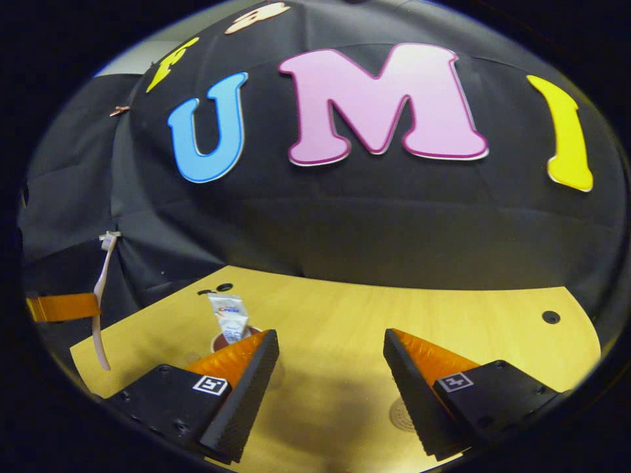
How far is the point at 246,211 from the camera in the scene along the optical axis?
0.523 metres

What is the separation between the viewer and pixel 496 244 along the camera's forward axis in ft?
1.003

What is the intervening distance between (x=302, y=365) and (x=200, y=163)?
0.583 m

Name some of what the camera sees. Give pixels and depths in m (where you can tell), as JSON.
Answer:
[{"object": "toothpaste", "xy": [229, 315], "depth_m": 0.225}, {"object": "coaster", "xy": [402, 415]}, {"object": "cup", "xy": [220, 341], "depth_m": 0.231}, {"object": "toothbrush", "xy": [102, 282]}]

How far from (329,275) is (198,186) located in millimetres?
480

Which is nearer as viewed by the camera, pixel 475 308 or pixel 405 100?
pixel 405 100

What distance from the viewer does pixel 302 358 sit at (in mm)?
298

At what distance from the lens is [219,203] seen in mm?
544

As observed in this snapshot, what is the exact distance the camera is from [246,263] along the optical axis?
0.649 meters

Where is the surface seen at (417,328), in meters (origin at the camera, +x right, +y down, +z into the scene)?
(0.189, 0.195, 0.324)

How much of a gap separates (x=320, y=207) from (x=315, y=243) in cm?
10.4

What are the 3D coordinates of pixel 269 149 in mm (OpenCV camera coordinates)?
(-99, -210, 406)

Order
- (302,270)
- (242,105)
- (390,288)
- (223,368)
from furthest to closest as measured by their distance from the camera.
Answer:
(302,270) > (390,288) > (242,105) > (223,368)

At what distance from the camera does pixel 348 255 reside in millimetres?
473

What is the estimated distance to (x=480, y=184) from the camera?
0.910ft

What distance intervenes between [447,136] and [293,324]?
19.59 inches

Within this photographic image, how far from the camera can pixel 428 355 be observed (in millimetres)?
91

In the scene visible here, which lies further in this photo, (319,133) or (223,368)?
(319,133)
